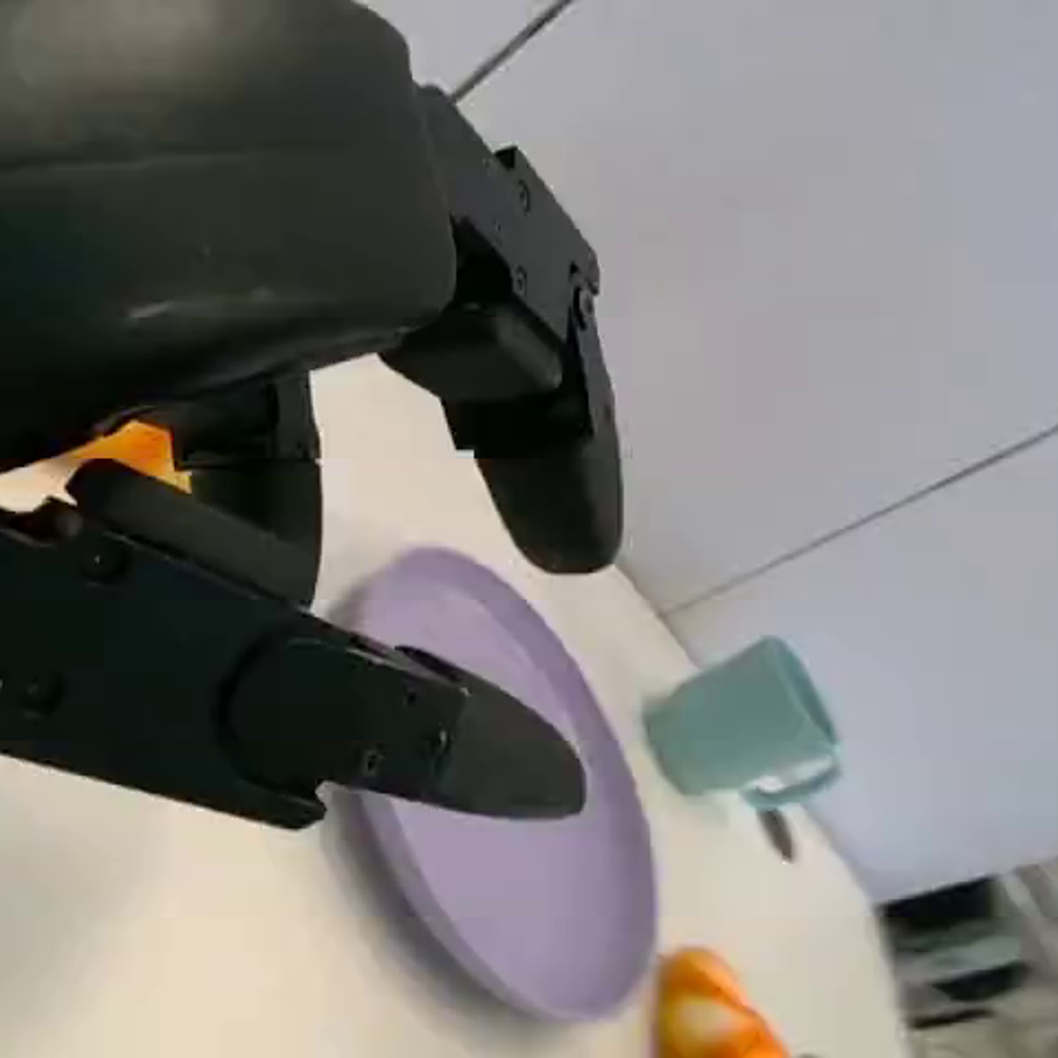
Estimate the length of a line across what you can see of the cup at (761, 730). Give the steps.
Physical span ≈ 11.1 cm
Endpoints: (670, 780), (821, 698)
Span in the image = √((821 − 670)² + (780 − 698)²) = 172 px
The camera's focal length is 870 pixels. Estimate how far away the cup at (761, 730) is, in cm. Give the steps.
Depth = focal length × physical span ÷ span in the image = 870 × 11.1 ÷ 172 = 56.1 cm
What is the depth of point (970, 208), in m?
0.484
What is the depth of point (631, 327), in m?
0.572
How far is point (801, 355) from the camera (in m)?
0.553
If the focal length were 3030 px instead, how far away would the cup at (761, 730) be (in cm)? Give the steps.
Depth = focal length × physical span ÷ span in the image = 3030 × 11.1 ÷ 172 = 195.5 cm
